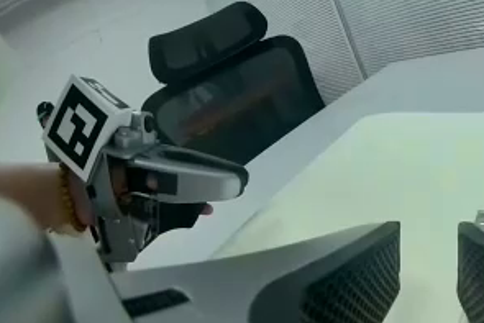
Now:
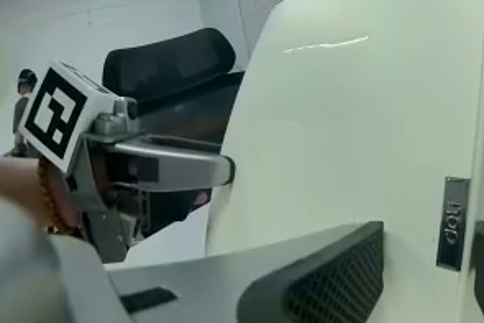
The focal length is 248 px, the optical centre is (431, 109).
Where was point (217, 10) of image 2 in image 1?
out of view
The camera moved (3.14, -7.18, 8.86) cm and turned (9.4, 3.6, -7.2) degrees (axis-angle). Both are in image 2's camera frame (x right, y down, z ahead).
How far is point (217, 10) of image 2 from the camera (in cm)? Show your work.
Match in image 1: out of view, so can't triangulate
Estimated depth ≈ 207.2 cm
